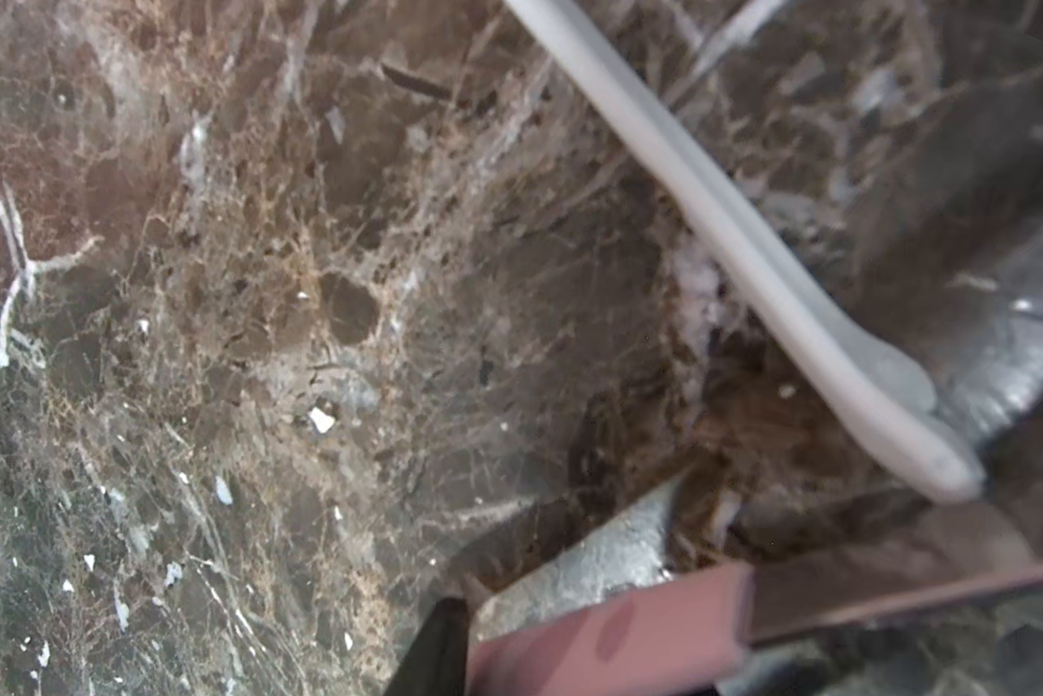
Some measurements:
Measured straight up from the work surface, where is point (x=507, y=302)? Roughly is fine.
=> about 0 centimetres
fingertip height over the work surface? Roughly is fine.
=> about 2 centimetres
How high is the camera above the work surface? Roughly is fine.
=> about 9 centimetres
